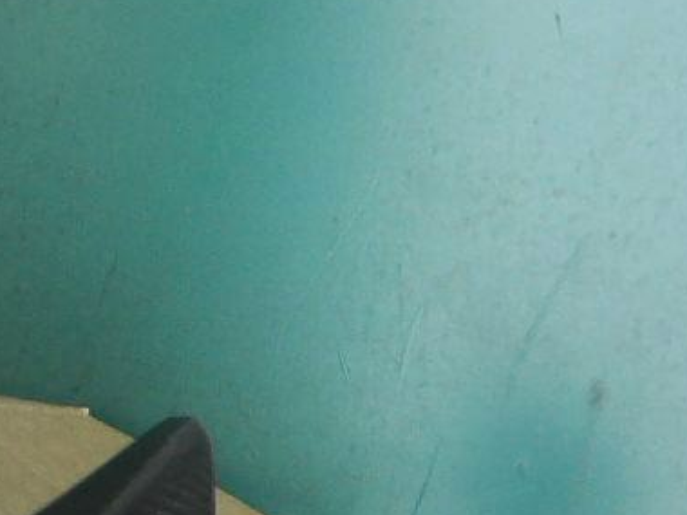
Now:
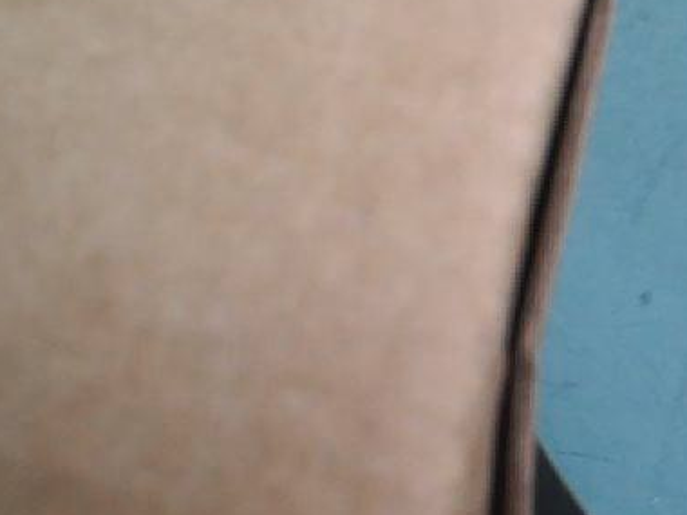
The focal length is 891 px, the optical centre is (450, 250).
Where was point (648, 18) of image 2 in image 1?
[502, 210]
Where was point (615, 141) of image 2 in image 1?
[483, 324]
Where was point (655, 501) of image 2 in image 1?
out of view
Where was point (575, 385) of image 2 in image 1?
out of view
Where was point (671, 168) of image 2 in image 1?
[535, 342]
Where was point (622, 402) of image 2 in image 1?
out of view
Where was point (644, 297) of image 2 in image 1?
[520, 462]
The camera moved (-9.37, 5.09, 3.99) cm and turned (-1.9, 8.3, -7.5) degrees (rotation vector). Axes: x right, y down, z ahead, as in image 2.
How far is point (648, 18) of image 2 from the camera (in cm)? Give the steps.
Match in image 1: (502, 210)
Lens distortion: small
Corrected for the turn = (502, 210) rotated by (1.9, -8.3, 7.5) degrees = (380, 179)
Disparity in x = 380 - 648 = -268 px
Pixels from centre = 380 - 450 = -70 px
Depth = (focal length · move right - pixels from centre · move ahead) / disparity = (891 · (-9.37) - (-70) · 3.99) / (-268) = (-8348.67 - (-279.3)) / (-268) = -8069.37 / (-268) = 30.1 cm
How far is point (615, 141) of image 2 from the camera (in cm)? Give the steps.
Match in image 1: (483, 324)
Lens distortion: small
Corrected for the turn = (483, 324) rotated by (1.9, -8.3, 7.5) degrees = (346, 290)
Disparity in x = 346 - 615 = -269 px
Pixels from centre = 346 - 450 = -104 px
Depth = (focal length · move right - pixels from centre · move ahead) / disparity = (891 · (-9.37) - (-104) · 3.99) / (-269) = (-8348.67 - (-414.96)) / (-269) = -7933.71 / (-269) = 29.5 cm
